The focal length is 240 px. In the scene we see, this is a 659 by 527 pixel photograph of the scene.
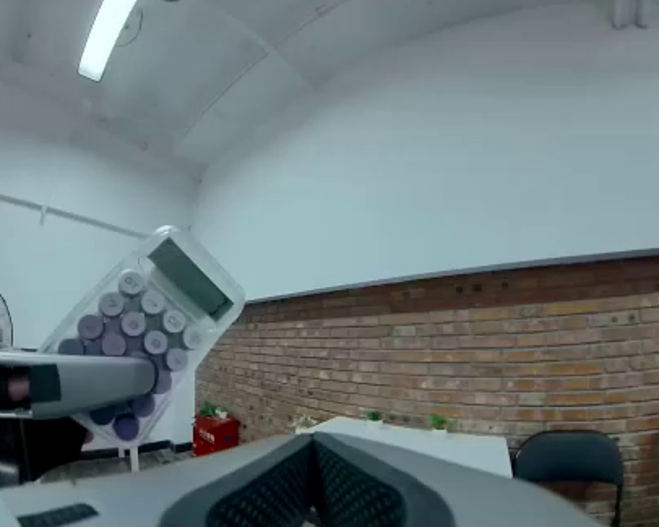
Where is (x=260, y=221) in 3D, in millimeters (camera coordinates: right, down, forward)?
(-473, -301, 1678)

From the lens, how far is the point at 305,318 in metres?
1.42

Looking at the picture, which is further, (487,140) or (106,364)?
(487,140)

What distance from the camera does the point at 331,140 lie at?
146.9 cm

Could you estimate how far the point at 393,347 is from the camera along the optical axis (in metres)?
1.08

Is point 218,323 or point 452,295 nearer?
point 218,323

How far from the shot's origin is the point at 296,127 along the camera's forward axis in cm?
173.4

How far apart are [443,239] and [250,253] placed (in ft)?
4.00

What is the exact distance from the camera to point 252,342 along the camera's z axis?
1.62m

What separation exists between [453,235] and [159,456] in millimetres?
2747

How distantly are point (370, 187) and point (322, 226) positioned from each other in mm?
323

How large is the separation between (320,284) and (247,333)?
31.90 inches

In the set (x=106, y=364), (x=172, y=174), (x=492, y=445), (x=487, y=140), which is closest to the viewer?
(x=106, y=364)

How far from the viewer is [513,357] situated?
791 millimetres

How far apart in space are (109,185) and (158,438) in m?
2.45

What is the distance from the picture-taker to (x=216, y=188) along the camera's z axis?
225.9 centimetres

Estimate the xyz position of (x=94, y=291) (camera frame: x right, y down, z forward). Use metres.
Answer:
(-0.155, 0.011, 0.123)

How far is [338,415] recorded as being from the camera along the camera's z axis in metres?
1.10

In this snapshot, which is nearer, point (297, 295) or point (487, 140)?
point (487, 140)

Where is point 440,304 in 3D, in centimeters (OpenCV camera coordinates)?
(49.2, 16.6, 102.5)

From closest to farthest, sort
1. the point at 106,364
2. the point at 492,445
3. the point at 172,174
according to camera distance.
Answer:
the point at 106,364
the point at 492,445
the point at 172,174

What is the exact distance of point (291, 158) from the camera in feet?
5.44

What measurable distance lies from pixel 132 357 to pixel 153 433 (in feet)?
8.47
